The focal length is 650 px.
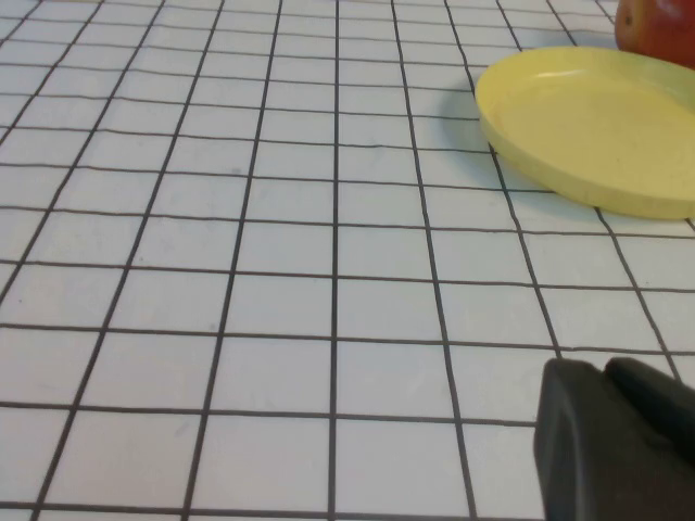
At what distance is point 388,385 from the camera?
0.870 feet

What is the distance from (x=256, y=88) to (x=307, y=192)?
0.406 feet

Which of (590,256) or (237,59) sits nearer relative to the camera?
(590,256)

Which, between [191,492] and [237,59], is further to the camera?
[237,59]

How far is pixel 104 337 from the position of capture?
0.28m

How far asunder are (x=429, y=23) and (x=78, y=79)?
10.75 inches

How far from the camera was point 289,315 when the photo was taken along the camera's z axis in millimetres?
292

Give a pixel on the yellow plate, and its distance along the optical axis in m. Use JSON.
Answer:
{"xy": [592, 124], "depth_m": 0.420}

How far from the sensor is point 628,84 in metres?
0.46

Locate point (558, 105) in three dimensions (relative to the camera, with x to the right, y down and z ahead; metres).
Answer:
(0.142, -0.108, 0.436)

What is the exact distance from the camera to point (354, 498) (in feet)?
0.75

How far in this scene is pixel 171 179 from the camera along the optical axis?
36.3 cm

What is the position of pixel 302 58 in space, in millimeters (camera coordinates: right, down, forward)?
(-30, -155, 481)

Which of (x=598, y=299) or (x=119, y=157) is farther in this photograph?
(x=119, y=157)

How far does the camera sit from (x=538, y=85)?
454mm

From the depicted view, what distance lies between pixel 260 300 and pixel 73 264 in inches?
3.60

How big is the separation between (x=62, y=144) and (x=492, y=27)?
0.34 metres

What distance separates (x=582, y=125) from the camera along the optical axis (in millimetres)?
420
